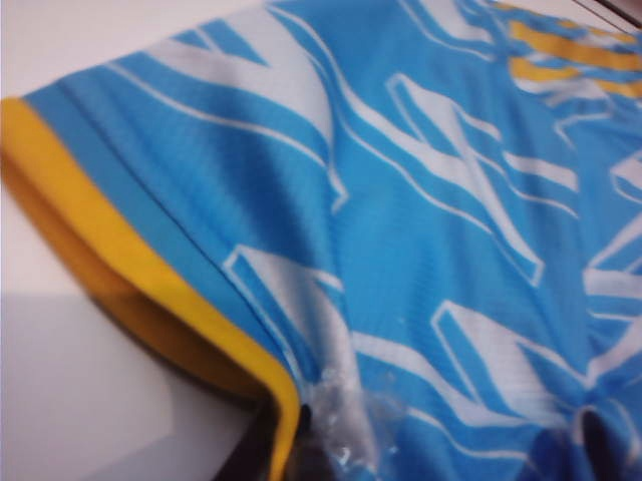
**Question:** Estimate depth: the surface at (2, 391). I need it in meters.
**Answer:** 0.09

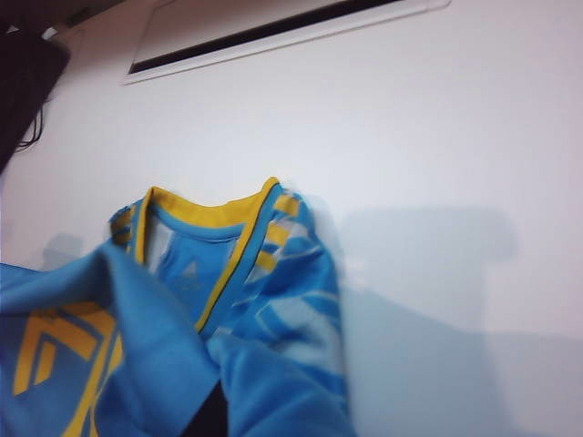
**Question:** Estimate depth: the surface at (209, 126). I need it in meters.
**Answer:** 0.37

